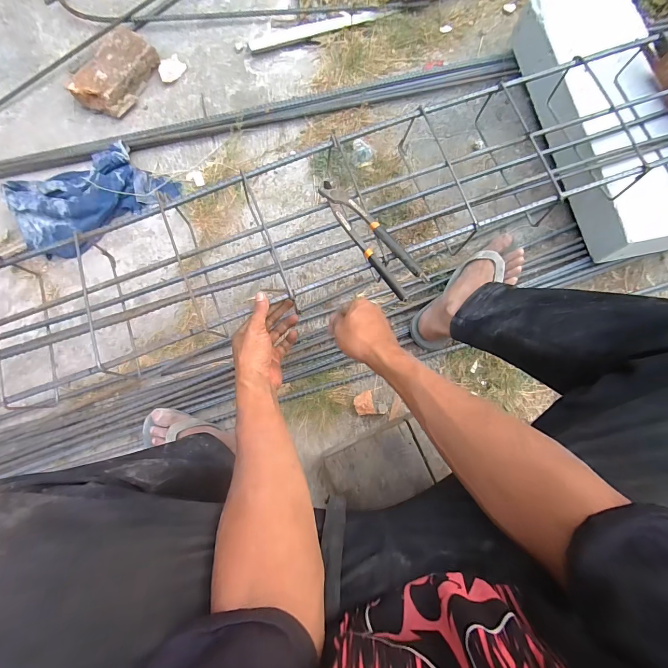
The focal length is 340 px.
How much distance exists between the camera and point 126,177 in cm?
75.6

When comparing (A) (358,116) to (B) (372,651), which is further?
(A) (358,116)

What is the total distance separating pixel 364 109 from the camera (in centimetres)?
83.1

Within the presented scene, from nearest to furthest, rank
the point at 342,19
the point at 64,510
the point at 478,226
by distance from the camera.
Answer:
the point at 64,510 → the point at 478,226 → the point at 342,19

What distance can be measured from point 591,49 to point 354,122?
51.3 cm

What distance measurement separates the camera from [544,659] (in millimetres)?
191

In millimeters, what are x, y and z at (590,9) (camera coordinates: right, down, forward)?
(561, -708, 753)

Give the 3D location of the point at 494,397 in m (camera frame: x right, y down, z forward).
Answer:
(0.322, 0.126, 0.692)

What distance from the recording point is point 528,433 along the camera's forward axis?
288 mm

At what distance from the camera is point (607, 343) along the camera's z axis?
340mm

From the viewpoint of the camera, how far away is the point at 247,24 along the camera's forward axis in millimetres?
904

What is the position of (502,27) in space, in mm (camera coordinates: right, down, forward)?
(443, -808, 908)

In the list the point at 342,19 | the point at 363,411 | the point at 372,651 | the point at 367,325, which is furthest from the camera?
the point at 342,19

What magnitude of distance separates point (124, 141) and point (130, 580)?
33.85 inches

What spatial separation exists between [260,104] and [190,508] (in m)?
0.90

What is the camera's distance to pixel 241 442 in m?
0.38

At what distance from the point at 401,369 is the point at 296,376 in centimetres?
35.8

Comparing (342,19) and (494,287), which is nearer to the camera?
(494,287)

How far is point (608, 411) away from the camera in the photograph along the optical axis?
0.30 m

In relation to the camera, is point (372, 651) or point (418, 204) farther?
point (418, 204)

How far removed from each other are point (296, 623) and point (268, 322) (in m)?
0.37

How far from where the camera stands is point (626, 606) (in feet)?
0.61

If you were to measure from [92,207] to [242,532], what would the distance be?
29.25 inches
